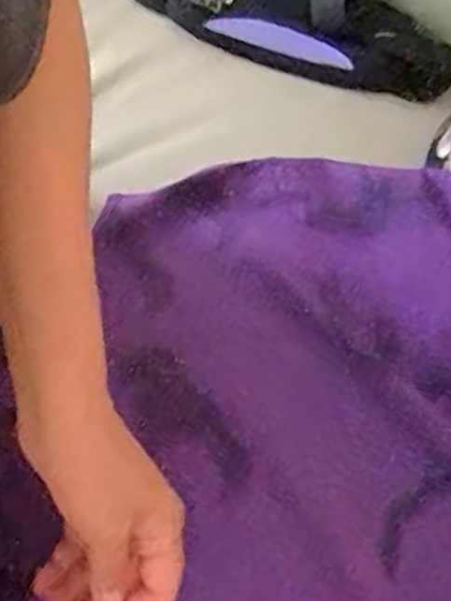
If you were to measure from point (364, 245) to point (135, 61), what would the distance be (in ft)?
0.86

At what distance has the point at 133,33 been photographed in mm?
631

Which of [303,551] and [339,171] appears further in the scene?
[339,171]

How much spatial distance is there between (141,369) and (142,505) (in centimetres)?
14.3

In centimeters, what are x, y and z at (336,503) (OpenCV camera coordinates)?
(6.6, 12.4, 49.3)

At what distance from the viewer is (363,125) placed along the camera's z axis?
64.3cm

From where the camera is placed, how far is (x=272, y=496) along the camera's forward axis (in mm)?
495

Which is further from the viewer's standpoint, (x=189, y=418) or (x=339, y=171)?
(x=339, y=171)

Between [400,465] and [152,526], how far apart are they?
0.18 metres

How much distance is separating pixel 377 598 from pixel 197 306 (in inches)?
8.39

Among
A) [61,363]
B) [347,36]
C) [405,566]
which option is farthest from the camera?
[347,36]

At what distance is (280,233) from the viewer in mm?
557

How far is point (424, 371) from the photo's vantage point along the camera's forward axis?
0.52 meters

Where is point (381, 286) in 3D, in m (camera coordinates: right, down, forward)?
(0.106, -0.011, 0.542)

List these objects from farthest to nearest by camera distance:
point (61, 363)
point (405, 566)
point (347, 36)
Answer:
point (347, 36)
point (405, 566)
point (61, 363)

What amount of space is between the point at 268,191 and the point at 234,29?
16.8cm

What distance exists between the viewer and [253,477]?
501 mm

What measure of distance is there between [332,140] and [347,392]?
0.23 meters

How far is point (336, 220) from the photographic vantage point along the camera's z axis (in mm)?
559

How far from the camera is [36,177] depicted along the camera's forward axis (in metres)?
0.35

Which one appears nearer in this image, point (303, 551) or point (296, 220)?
point (303, 551)

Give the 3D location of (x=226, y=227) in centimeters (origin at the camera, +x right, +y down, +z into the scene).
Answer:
(0.0, -5.5, 56.0)

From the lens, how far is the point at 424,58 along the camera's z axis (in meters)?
0.63
